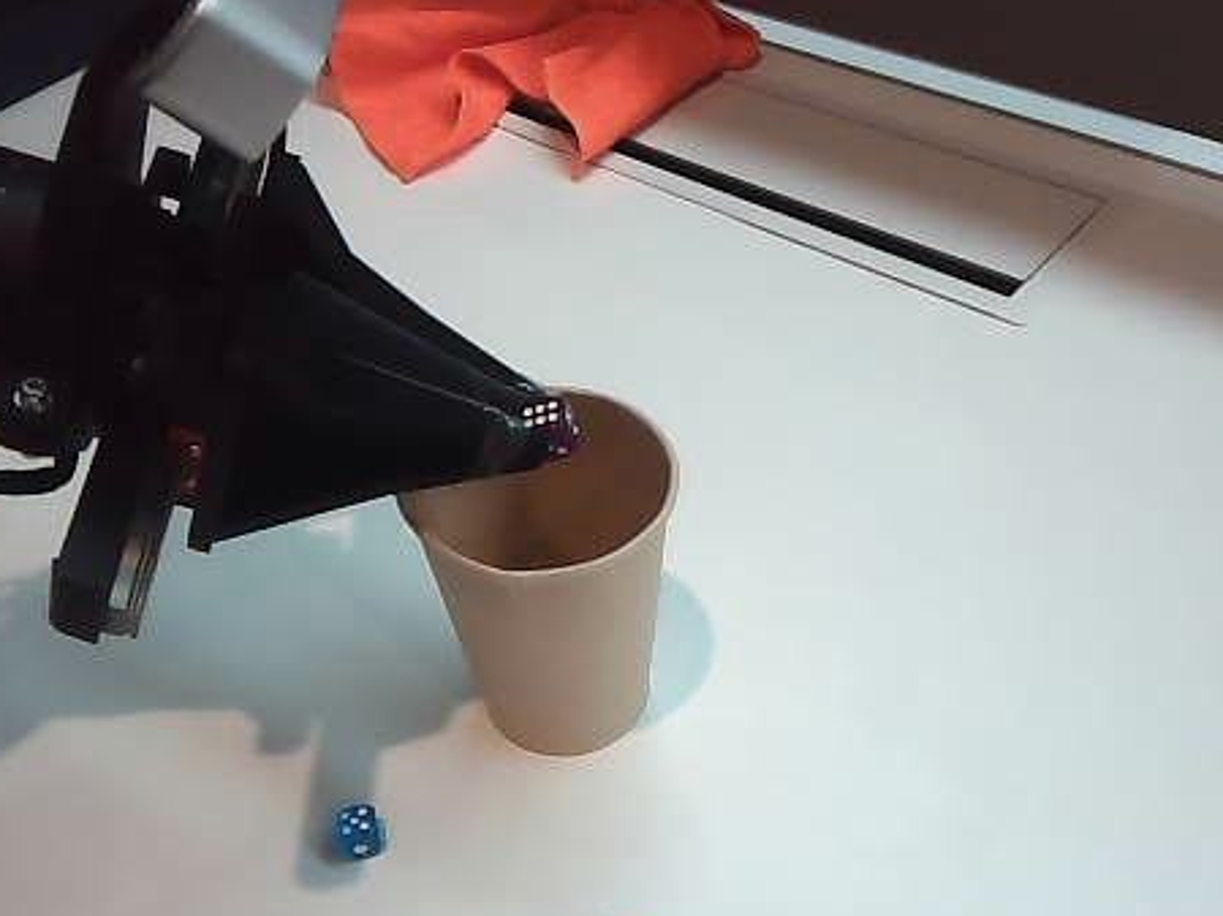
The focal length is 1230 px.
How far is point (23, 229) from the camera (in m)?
0.25
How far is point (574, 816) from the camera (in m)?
0.36
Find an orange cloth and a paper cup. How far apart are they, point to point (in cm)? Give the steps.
Orange cloth: pixel (430, 55), depth: about 66.6 cm
Paper cup: pixel (525, 631), depth: about 32.7 cm
Gap across the image: about 30.9 cm
Depth gap = 66.6 - 32.7 = 33.9 cm
Total distance = sqrt(gap across the image^2 + depth gap^2) = sqrt(30.9^2 + 33.9^2) = 45.9 cm
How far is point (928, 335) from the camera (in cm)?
51.1
